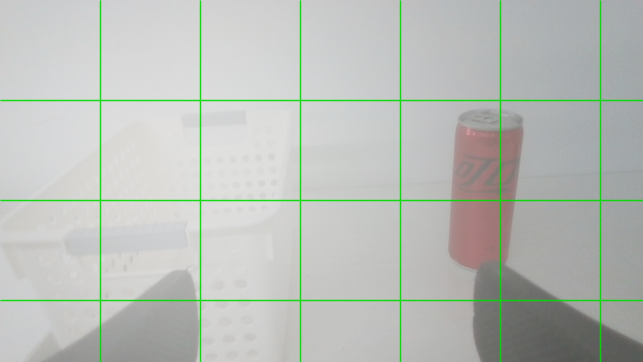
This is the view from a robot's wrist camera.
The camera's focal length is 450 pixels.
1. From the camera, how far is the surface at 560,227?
50.6 centimeters
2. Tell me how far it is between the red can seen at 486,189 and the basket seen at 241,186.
28.0 centimeters
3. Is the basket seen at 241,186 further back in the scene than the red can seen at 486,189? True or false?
true
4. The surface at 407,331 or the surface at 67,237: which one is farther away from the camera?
the surface at 407,331
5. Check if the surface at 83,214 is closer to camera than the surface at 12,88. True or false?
true
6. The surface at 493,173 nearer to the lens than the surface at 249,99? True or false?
true
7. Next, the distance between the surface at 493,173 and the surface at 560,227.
17.8 centimeters
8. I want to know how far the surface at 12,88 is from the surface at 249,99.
29.4 centimeters
